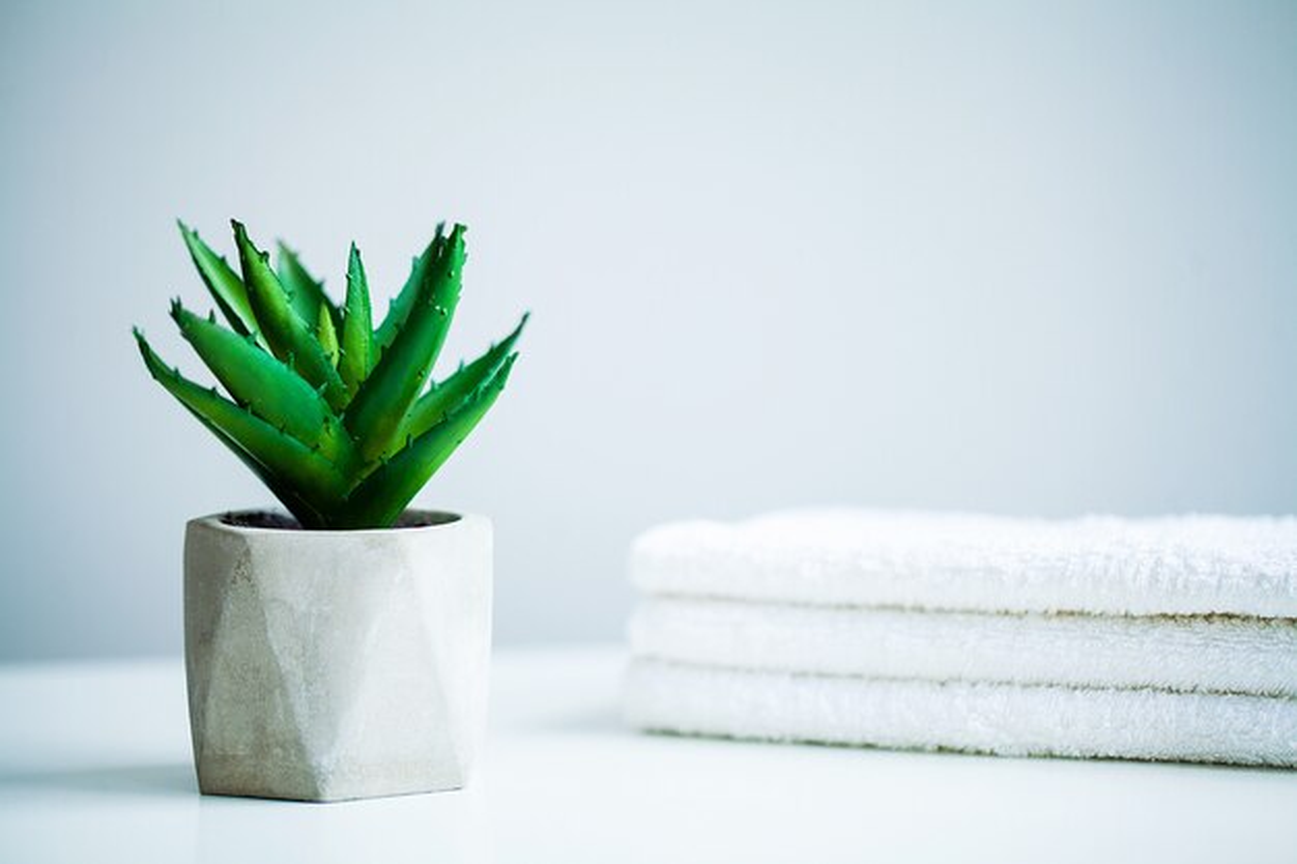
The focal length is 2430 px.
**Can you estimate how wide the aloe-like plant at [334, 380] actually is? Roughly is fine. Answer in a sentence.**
It's about 10 centimeters across.

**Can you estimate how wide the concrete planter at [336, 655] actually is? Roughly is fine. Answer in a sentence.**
It's about 8 centimeters across.

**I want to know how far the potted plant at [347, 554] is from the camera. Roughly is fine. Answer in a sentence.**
I'd estimate 65 centimeters.

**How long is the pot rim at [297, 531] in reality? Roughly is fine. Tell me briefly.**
Roughly 9 centimeters at its longest.

